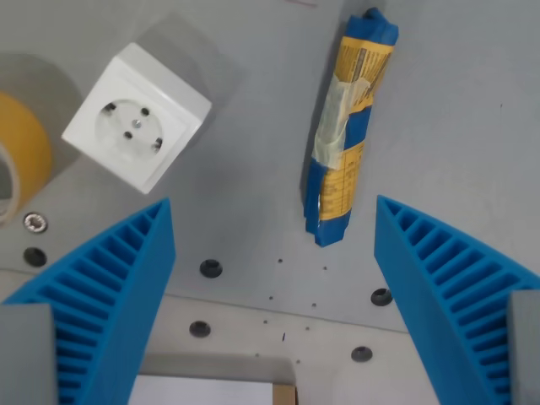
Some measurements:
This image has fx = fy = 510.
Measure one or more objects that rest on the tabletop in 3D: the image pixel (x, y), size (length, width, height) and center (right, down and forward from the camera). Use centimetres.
1. blue yellow wrapped package: [368, 42], [15.1, 3.4, 3.8], [4.8, -4.6, 33.8] cm
2. white power socket: [138, 116], [6.4, 6.1, 5.3], [-8.1, -5.4, 32.6] cm

